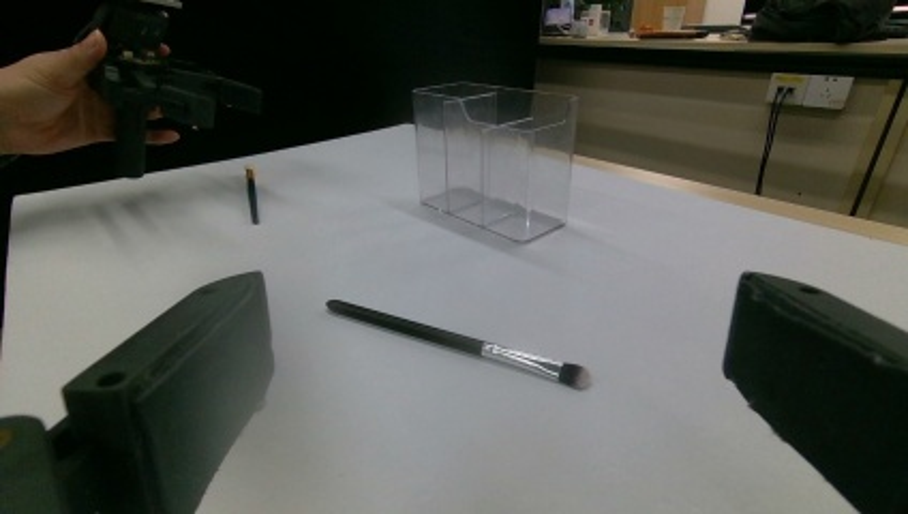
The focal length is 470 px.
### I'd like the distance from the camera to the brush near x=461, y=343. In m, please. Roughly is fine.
It's about 0.24 m away.

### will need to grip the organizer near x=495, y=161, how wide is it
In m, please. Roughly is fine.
Somewhere near 0.13 m.

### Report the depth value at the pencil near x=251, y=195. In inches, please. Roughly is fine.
I'd say 17 in.

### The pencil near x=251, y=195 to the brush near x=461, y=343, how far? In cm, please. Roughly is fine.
It's about 29 cm.

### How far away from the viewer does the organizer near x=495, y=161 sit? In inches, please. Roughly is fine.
I'd say 13 in.

